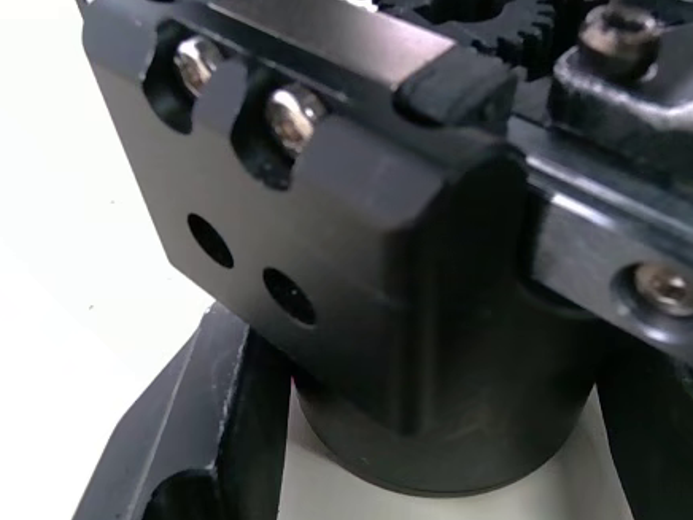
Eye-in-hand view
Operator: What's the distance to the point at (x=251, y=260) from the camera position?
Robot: approx. 2.3 in
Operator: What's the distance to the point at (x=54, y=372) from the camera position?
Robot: approx. 4.1 in
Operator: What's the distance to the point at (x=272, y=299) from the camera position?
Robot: approx. 2.4 in
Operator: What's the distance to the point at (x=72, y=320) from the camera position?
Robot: approx. 4.4 in
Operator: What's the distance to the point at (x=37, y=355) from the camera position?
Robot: approx. 4.2 in
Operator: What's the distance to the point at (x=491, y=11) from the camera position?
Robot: approx. 2.5 in
